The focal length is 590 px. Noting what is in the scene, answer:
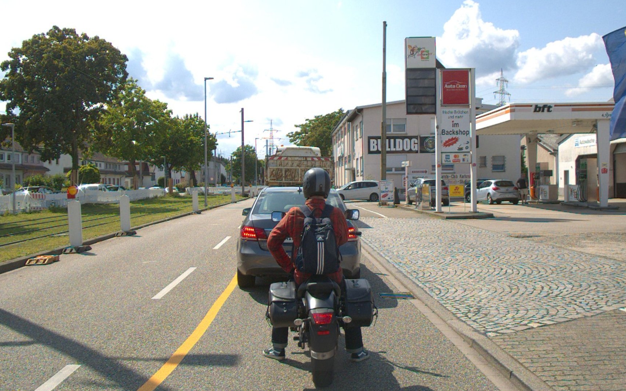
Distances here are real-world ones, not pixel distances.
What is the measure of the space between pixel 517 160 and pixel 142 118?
3748 centimetres

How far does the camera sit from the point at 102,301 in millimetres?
7965

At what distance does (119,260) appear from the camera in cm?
1239

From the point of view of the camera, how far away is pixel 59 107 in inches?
1480

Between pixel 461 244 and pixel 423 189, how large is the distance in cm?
1834

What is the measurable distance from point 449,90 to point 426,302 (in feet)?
62.9

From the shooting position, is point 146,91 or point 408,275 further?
point 146,91

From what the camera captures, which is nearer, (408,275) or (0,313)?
(0,313)

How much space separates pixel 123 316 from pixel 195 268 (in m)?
3.88

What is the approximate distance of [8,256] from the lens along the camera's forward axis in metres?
12.6

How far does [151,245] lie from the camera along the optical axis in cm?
1520

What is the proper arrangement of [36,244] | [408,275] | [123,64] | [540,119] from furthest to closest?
[123,64] → [540,119] → [36,244] → [408,275]

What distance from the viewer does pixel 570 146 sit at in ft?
158

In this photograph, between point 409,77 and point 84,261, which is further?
point 409,77

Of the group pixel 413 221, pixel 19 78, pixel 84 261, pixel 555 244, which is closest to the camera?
pixel 84 261

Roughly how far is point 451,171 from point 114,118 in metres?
31.4

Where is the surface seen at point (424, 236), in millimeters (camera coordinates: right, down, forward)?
(3108, 1077, 16373)

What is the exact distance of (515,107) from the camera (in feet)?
93.7

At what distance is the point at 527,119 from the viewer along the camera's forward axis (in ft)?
96.5

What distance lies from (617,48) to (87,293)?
51.5 feet

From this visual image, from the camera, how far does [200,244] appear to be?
15.1 meters

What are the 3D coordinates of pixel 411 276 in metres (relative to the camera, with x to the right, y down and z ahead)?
(1.64, 1.28, 9.78)

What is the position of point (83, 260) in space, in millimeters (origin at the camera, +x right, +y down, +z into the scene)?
(-4926, 1322, 12657)
